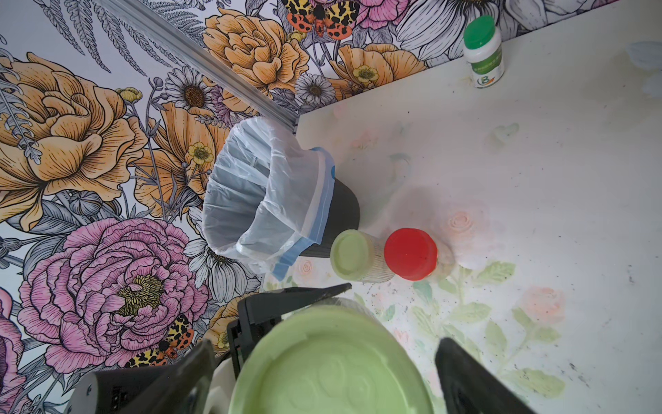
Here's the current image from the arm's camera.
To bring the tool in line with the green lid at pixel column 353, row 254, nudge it right.
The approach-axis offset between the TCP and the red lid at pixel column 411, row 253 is 20.6 cm.
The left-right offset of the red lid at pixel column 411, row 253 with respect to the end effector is 11.9 cm to the right.
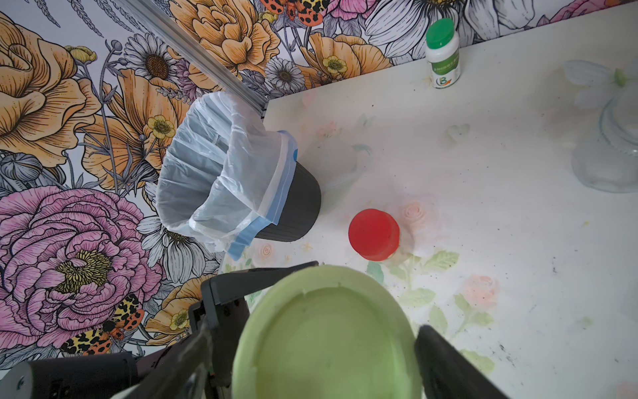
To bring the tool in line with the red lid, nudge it right.
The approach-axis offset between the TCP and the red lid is 20.8 cm.
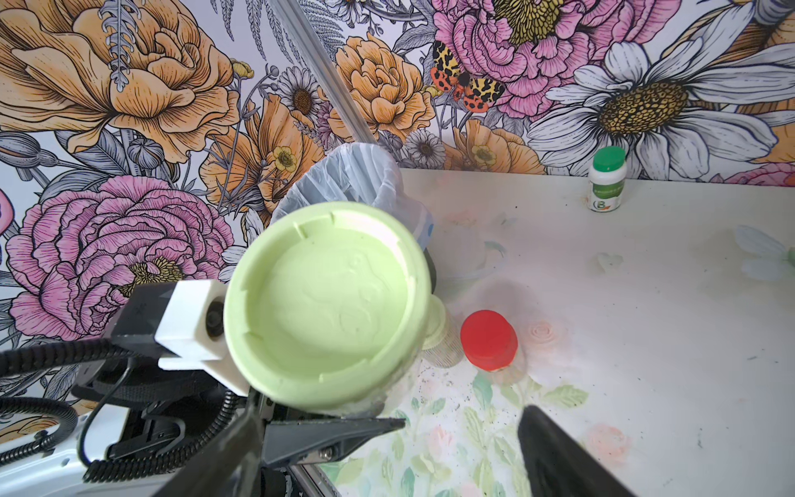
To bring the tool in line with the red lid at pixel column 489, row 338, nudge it right.
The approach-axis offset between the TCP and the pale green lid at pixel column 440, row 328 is 25.0 cm.
